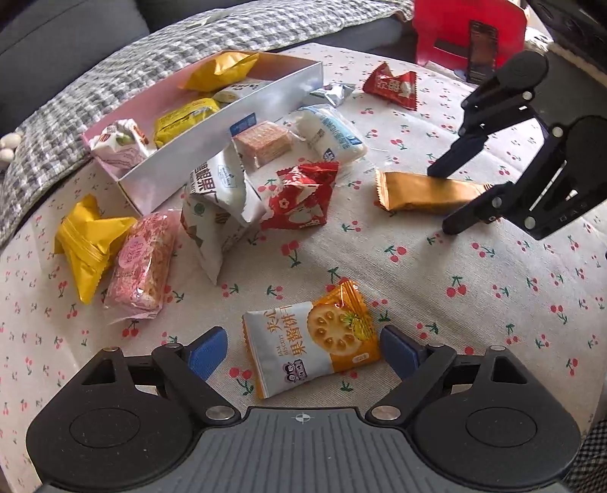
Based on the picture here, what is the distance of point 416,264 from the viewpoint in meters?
0.17

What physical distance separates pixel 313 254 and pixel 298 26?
527 millimetres

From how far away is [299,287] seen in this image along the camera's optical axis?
0.589ft

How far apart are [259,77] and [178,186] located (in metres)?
0.23

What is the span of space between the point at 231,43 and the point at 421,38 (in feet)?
1.50

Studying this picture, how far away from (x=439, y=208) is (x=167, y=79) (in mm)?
384

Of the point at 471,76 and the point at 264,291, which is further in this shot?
the point at 471,76

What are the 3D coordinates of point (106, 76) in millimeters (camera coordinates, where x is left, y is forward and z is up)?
(402, 373, 379)

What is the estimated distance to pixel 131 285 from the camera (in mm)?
163

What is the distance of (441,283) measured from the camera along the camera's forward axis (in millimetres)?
163

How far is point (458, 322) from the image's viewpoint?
0.15 metres

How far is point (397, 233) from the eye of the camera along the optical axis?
7.31 inches

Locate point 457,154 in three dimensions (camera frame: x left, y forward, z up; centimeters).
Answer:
(-11.3, 17.6, 7.9)

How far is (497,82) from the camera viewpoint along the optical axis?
0.14 m

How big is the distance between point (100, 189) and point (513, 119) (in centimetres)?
40.2

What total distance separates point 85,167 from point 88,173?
28mm

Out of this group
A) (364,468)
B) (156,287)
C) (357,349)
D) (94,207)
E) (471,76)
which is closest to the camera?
(364,468)

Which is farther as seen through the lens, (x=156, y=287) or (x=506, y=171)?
(x=506, y=171)

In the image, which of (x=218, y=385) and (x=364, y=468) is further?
(x=218, y=385)

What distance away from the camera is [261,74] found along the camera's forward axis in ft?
1.09

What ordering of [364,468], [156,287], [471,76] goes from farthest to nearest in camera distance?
1. [471,76]
2. [156,287]
3. [364,468]

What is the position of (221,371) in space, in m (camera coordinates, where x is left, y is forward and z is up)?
(0.049, 0.156, -0.065)

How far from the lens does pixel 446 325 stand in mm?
149
